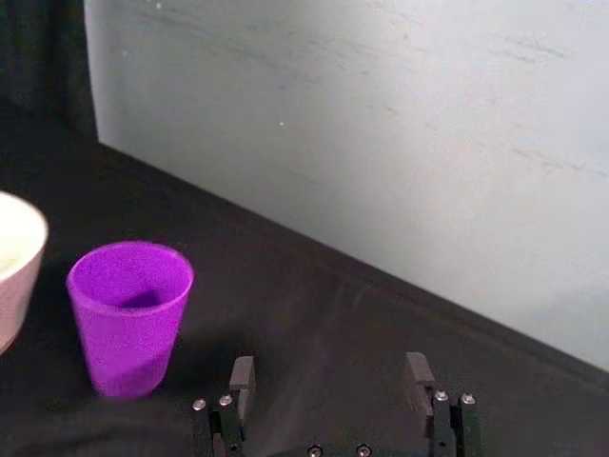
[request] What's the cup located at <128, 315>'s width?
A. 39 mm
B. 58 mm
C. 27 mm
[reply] B. 58 mm
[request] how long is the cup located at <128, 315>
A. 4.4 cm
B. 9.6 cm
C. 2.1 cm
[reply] B. 9.6 cm
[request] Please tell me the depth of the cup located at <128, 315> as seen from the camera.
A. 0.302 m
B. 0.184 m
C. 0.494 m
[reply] B. 0.184 m
